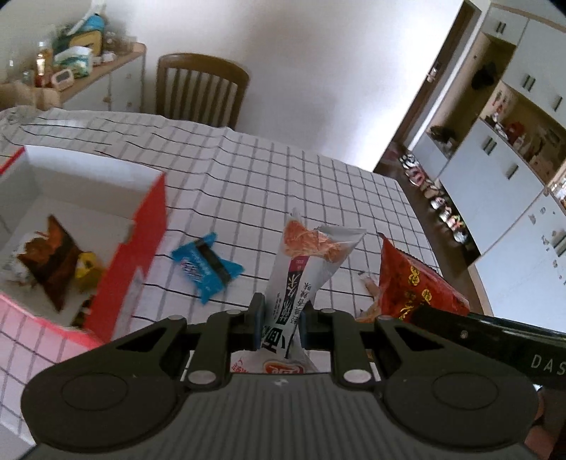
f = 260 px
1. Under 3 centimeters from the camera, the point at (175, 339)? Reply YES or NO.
NO
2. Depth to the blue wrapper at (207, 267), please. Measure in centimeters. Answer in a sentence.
The distance between the lens and the blue wrapper at (207, 267) is 31.0 centimeters.
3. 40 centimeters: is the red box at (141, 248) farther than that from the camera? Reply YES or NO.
NO
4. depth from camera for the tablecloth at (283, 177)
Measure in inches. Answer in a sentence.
The range from the camera to the tablecloth at (283, 177) is 20.7 inches.
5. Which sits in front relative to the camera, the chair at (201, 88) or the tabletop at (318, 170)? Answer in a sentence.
The nearer to the camera, of the chair at (201, 88) and the tabletop at (318, 170), is the tabletop.
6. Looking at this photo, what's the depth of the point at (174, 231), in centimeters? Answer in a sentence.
The distance from the camera to the point at (174, 231) is 36.6 centimeters.
